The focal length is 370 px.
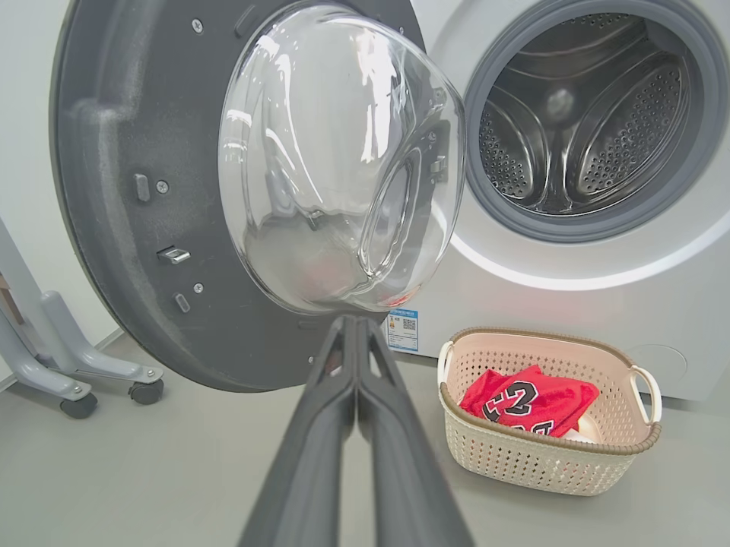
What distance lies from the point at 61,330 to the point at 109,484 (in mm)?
356

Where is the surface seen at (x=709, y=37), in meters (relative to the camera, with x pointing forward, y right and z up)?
(0.429, 0.409, 0.282)

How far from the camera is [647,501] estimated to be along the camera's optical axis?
1.677 ft

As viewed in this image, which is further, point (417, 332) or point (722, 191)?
point (417, 332)

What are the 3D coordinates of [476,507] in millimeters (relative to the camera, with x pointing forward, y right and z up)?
(501, 157, -329)

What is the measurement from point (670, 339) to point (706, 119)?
346 mm

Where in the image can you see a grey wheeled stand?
[65,364]

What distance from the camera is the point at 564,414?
50.4 cm

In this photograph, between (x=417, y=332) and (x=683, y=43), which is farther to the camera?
(x=417, y=332)

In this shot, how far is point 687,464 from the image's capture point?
55.9 centimetres

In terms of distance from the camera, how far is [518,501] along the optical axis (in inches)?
20.07

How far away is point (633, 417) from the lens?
0.51m

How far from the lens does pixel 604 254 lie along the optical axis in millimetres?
585

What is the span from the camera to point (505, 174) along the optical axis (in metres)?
0.59

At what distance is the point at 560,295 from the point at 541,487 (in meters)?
0.31

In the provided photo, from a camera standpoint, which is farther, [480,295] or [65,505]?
[480,295]

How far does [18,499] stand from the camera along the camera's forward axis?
46.6 centimetres

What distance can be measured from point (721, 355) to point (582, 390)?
26.9 cm
